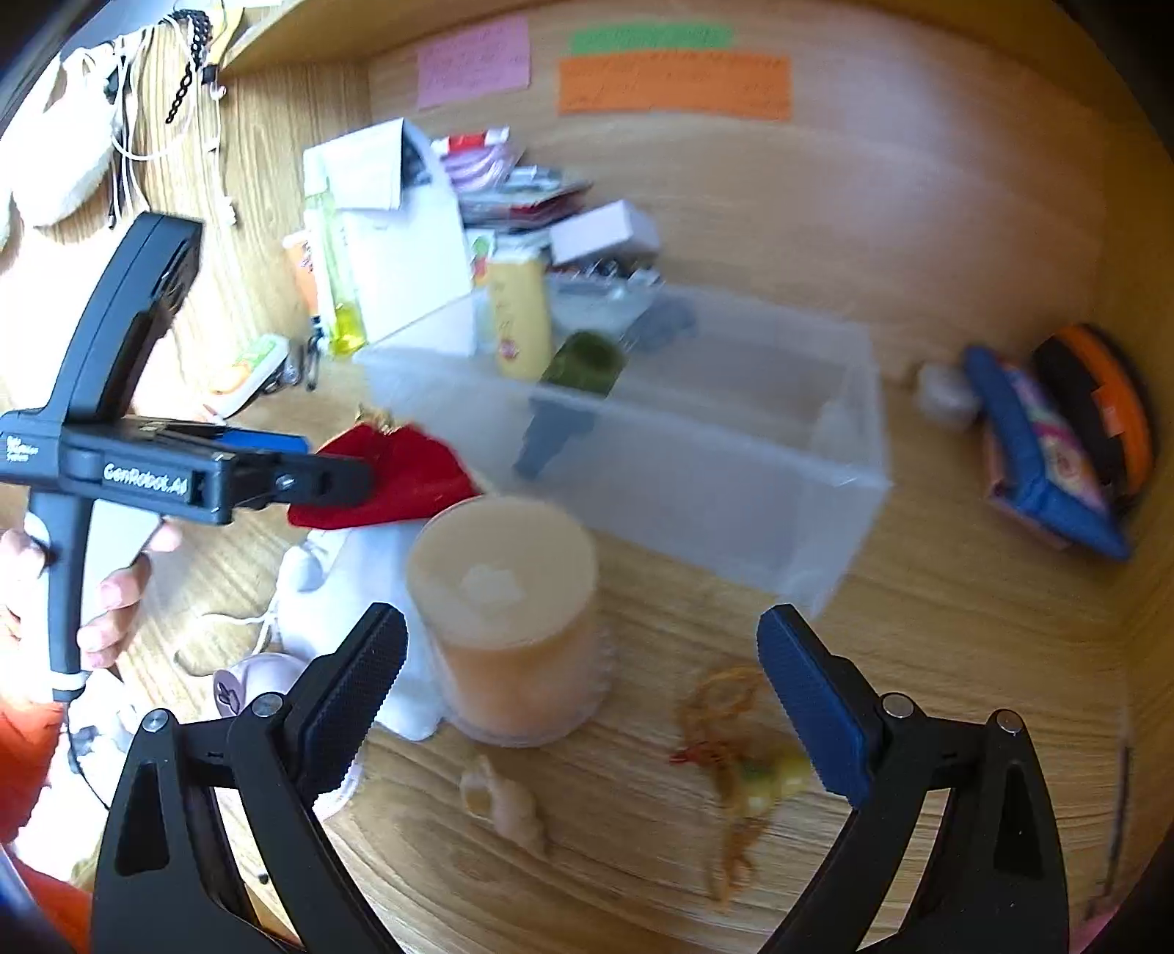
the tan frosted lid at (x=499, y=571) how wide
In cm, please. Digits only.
5.2
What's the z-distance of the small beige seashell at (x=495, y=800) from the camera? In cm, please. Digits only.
11.5
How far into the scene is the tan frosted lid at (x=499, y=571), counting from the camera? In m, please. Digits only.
0.118
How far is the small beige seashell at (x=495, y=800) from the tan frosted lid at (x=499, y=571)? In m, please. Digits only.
0.074
